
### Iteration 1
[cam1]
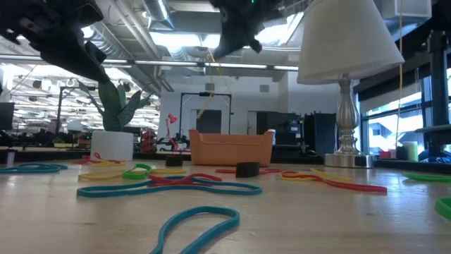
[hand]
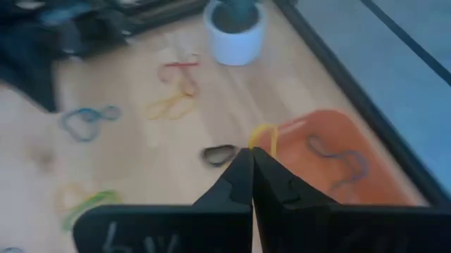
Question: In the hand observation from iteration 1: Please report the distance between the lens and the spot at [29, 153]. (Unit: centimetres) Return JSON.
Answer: {"estimate_cm": 35.8}


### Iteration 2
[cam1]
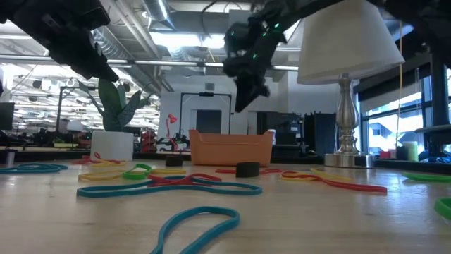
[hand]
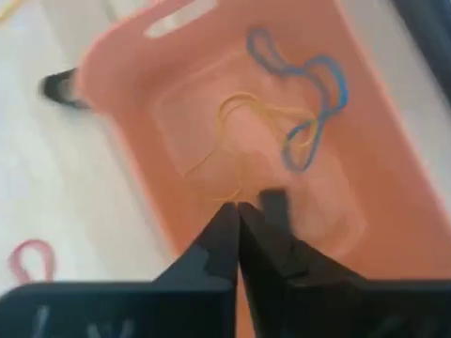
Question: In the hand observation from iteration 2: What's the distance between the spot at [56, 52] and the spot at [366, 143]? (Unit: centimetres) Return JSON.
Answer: {"estimate_cm": 25.0}

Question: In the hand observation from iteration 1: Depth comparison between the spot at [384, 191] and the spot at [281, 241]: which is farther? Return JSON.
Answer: {"estimate": "spot at [384, 191]"}


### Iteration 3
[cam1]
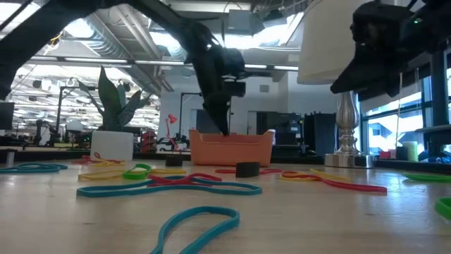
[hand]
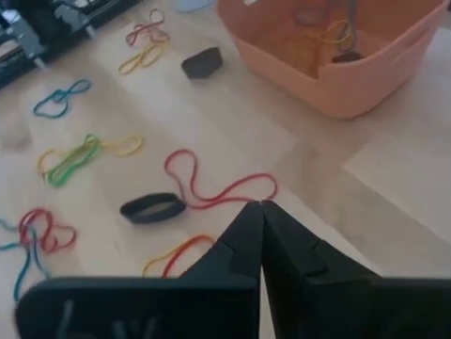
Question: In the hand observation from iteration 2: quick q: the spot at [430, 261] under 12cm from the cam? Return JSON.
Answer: {"estimate": false}

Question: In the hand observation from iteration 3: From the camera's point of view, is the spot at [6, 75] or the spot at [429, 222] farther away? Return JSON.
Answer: {"estimate": "spot at [6, 75]"}

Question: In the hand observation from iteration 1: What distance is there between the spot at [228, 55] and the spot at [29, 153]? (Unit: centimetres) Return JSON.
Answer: {"estimate_cm": 35.7}

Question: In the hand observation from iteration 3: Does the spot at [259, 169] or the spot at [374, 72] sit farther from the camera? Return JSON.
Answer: {"estimate": "spot at [259, 169]"}

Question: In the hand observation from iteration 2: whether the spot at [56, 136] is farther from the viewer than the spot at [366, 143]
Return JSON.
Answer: {"estimate": true}

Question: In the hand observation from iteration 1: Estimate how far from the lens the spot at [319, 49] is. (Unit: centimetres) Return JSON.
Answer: {"estimate_cm": 42.3}

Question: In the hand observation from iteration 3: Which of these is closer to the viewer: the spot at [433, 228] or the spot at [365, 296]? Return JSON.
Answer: {"estimate": "spot at [365, 296]"}

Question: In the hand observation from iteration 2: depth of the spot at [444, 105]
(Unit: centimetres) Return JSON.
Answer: {"estimate_cm": 22.7}

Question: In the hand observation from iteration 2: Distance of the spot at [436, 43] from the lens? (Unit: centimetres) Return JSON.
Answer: {"estimate_cm": 22.5}

